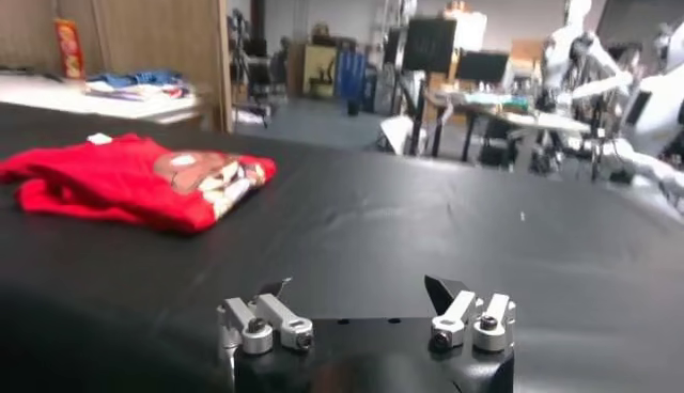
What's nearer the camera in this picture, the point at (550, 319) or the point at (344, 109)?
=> point at (550, 319)
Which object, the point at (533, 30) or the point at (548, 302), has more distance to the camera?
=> point at (533, 30)
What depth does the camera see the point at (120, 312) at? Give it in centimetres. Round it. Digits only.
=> 26
